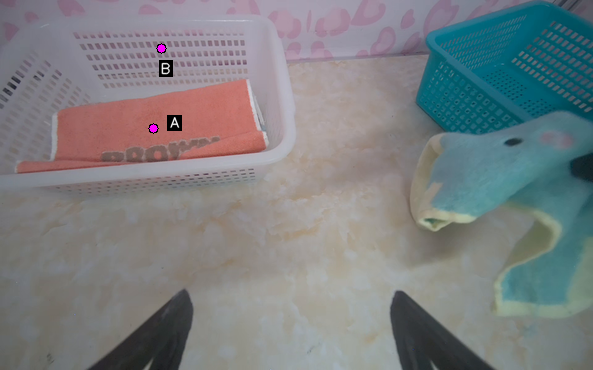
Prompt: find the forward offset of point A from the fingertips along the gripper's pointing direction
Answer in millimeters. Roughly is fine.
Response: 224 millimeters

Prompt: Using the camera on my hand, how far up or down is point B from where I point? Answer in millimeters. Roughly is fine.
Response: 120 millimeters up

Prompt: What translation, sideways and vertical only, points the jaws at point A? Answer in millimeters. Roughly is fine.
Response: 180 millimeters left and 25 millimeters up

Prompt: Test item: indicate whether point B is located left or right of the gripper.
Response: Left

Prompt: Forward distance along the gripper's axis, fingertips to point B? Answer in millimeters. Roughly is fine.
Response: 320 millimeters

